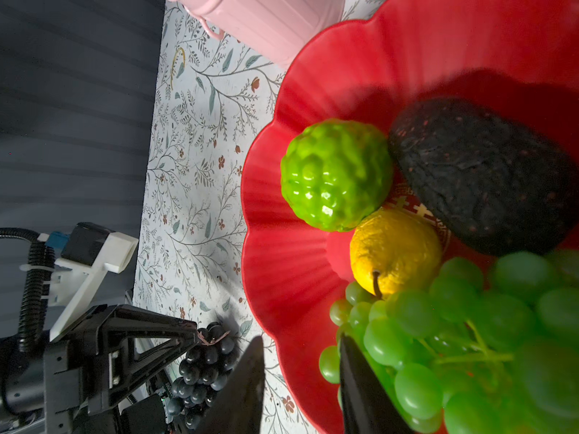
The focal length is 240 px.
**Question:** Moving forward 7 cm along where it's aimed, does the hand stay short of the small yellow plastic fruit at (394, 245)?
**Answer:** no

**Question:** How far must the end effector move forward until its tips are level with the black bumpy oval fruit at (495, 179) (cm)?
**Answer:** ~2.9 cm

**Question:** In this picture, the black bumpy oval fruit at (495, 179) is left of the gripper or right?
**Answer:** right

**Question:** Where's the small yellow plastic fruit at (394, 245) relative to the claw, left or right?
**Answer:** right

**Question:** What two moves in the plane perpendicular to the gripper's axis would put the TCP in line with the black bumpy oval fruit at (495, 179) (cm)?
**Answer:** right by 7.8 cm; up by 5.5 cm

